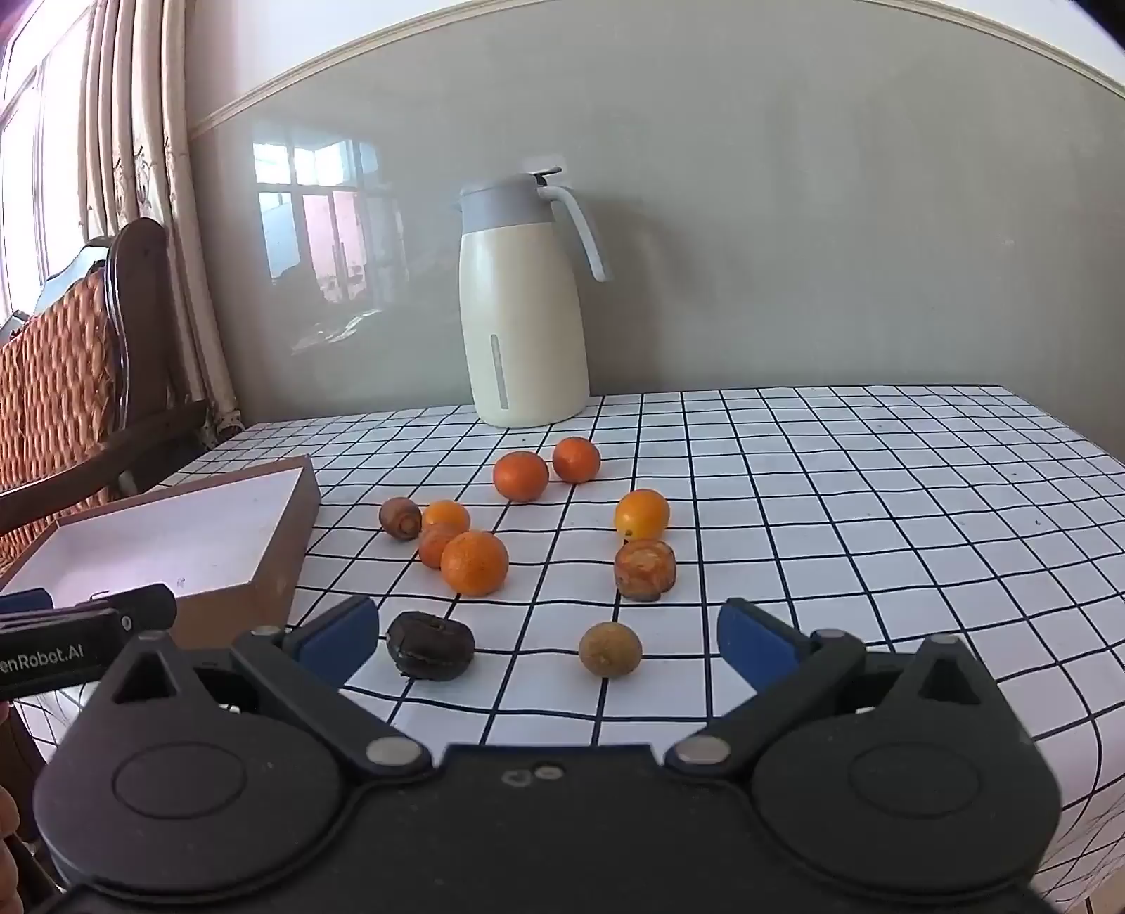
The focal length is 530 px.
Question: narrower than 5 cm, the brown fruit at (642, 563)? Yes or no?
Answer: yes

Question: 2.8 cm wide hole, the bigger orange fruit at (474, 560) pass or not
Yes or no?
Answer: no

Question: Let's figure out how wide the small orange fruit at (521, 474) is. Roughly is fine.
Answer: 4 cm

Question: The brown fruit at (642, 563) to the small orange fruit at (521, 474), how far? Roughly is fine.
Answer: 14 cm

Question: Of the small orange fruit at (521, 474) and the bigger orange fruit at (474, 560), which has the smaller depth?
Answer: the bigger orange fruit

Question: Report the depth value at the small yellow-brown fruit at (400, 515). Roughly is fine.
Answer: 36 cm

